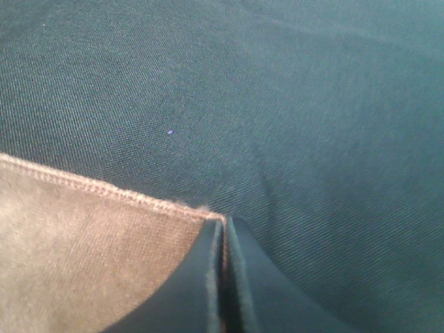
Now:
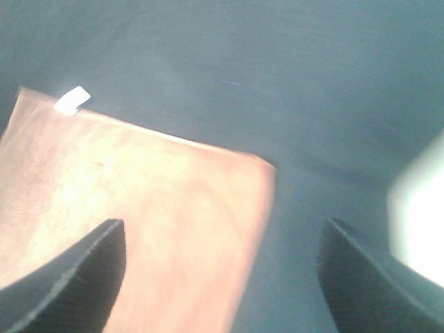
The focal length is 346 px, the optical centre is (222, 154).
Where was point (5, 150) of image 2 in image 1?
out of view
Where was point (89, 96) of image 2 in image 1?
out of view
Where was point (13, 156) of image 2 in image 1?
out of view
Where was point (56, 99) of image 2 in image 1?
out of view
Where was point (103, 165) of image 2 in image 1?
out of view
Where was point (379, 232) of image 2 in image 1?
out of view
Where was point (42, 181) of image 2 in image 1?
out of view
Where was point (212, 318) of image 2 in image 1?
out of view
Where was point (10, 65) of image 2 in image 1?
out of view
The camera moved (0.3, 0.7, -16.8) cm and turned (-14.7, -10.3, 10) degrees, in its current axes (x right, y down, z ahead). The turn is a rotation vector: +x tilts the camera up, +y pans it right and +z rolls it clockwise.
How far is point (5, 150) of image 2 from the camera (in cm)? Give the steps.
Match in image 1: out of view, so can't triangulate
Depth ≈ 40.2 cm
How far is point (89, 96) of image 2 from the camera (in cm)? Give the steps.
Match in image 1: out of view, so can't triangulate
Depth ≈ 42.1 cm
